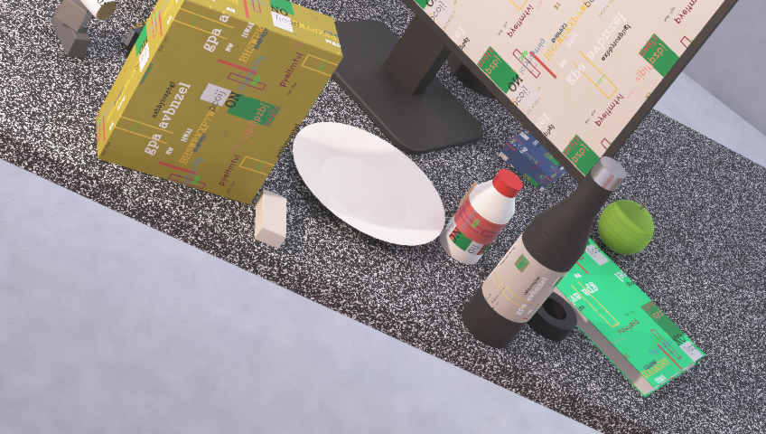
Is the box at pixel [217, 91] or the book at pixel [626, 323] the nearer one?
The box
Is the block at pixel [270, 219] or the spot at pixel [640, 139] the nearer one?
The block at pixel [270, 219]
Is the spot at pixel [351, 135] or the spot at pixel [224, 74] the nearer one?
The spot at pixel [224, 74]
Is the spot at pixel [518, 232] or the spot at pixel [65, 92] the nearer one?
The spot at pixel [65, 92]
What's the depth of the cube at pixel [73, 14] in this frame?
5.0 ft
